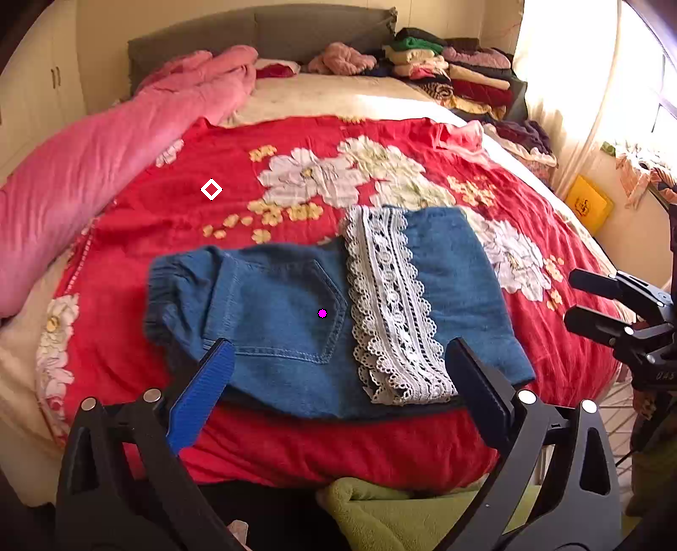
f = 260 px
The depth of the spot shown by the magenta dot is 22.4 cm.
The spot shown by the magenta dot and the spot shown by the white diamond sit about 26.2 cm from each other.
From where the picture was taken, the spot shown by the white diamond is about 34.2 cm away.
